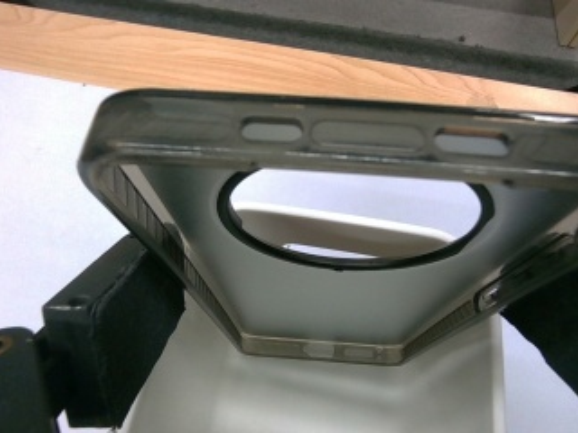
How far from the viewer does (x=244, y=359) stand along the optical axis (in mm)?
187

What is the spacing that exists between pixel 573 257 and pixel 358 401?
0.142m

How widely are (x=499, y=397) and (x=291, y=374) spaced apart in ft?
0.341

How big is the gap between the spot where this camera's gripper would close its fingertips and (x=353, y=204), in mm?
129

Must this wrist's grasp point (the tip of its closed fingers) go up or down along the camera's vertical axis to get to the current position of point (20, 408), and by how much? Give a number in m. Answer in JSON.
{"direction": "down", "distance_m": 0.018}

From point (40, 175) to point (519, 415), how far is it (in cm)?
30.2

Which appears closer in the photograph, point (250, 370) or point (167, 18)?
point (250, 370)

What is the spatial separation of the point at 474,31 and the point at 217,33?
83.6cm

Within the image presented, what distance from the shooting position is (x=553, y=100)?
11.83 inches

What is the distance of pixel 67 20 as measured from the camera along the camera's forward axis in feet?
1.172

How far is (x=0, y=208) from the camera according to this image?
0.243 m

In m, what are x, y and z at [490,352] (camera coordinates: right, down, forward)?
(0.047, 0.032, 0.088)

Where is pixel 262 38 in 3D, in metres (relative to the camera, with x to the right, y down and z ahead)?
(-0.083, -0.571, 1.260)

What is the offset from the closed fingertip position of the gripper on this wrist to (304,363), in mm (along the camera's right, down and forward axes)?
(-6, 63, 74)

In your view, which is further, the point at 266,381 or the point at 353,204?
the point at 353,204

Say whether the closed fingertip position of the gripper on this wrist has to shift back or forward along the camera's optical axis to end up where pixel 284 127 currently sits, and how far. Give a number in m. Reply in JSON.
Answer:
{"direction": "back", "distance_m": 0.065}

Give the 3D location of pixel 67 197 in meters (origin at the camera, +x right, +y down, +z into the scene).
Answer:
(-0.135, -0.012, 0.245)

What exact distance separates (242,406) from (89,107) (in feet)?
0.740

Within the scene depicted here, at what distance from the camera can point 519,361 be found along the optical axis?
19.2cm

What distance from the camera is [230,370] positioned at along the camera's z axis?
0.183 m

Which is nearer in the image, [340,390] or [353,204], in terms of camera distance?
[340,390]

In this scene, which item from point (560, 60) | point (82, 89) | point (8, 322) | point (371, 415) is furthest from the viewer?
point (560, 60)

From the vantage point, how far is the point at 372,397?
177 millimetres

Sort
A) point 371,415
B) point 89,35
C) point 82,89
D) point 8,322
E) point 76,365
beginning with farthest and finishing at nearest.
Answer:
point 89,35, point 82,89, point 8,322, point 371,415, point 76,365

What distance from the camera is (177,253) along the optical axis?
78mm

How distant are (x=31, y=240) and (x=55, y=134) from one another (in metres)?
0.079

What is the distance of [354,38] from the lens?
1.246 meters
